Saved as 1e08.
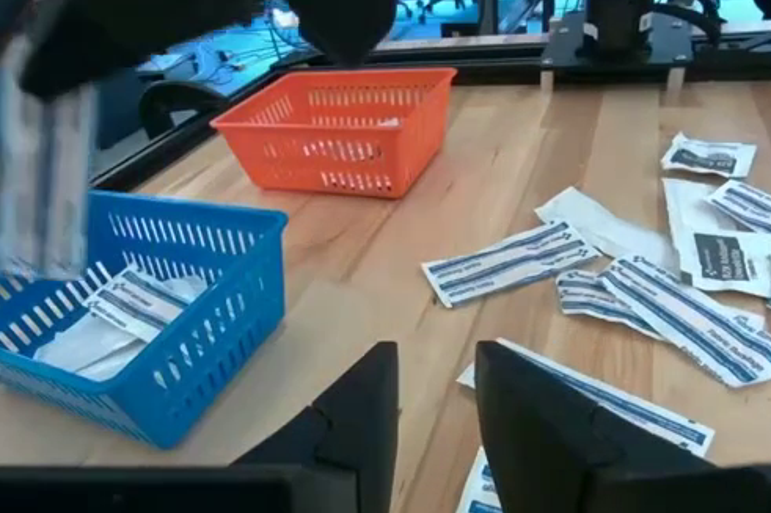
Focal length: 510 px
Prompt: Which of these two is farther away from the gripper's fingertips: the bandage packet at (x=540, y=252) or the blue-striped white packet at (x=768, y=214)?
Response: The blue-striped white packet

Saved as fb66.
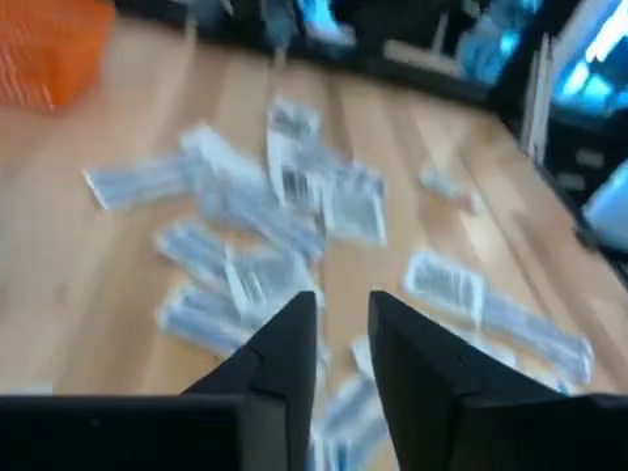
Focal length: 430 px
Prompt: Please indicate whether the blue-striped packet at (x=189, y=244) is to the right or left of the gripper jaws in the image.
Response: Left

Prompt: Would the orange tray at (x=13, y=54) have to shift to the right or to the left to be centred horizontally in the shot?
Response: Right

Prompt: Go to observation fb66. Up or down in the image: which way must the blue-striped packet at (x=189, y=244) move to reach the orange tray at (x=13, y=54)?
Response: Up

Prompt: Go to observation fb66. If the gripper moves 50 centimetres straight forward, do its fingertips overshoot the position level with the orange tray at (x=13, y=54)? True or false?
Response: True

